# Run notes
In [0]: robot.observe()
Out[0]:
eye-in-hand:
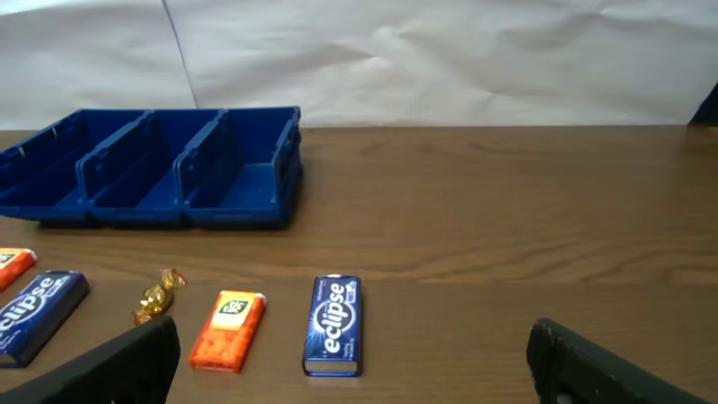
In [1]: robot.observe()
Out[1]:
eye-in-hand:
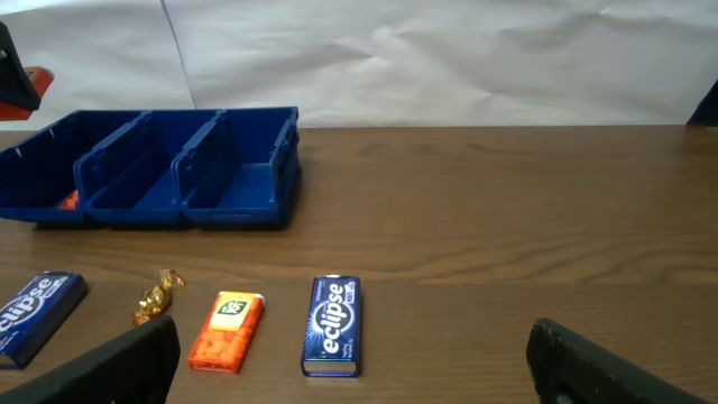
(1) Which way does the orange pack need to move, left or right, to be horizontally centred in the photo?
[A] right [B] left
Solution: A
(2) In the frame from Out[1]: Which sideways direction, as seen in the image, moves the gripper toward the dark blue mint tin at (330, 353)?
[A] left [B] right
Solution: A
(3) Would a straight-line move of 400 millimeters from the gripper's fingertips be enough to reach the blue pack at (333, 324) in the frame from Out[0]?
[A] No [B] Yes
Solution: B
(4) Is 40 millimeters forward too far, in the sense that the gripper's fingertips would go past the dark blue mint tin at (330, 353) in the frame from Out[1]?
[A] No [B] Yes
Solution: A
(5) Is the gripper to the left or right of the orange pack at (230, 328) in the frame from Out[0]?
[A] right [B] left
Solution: A
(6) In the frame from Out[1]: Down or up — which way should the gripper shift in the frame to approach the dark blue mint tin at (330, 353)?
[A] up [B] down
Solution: B
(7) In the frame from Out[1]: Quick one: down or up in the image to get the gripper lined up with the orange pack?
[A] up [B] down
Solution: B
